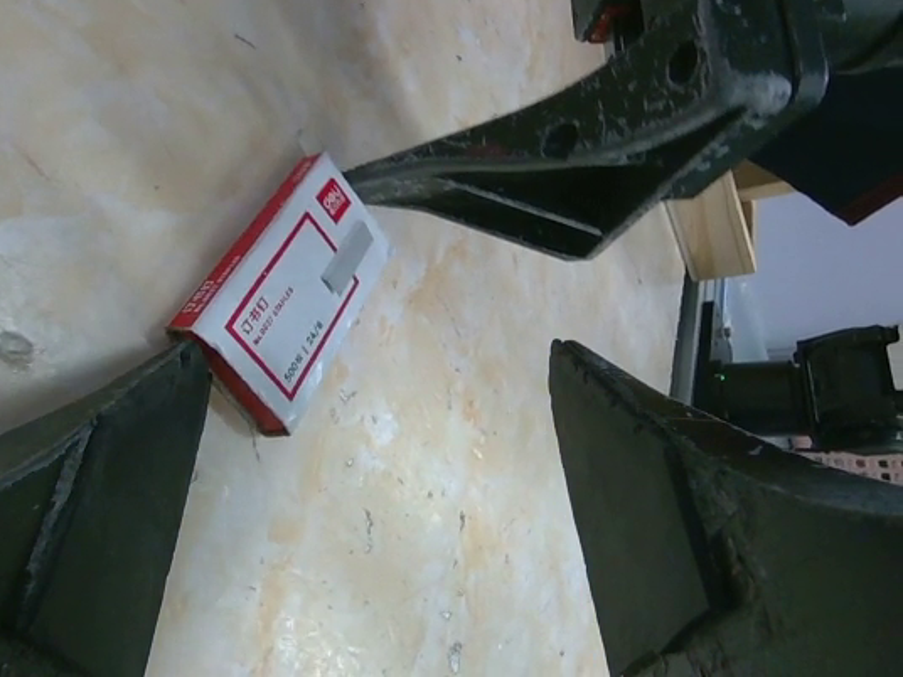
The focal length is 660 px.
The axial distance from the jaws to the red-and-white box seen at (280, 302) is 2cm.
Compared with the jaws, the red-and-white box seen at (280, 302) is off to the left.
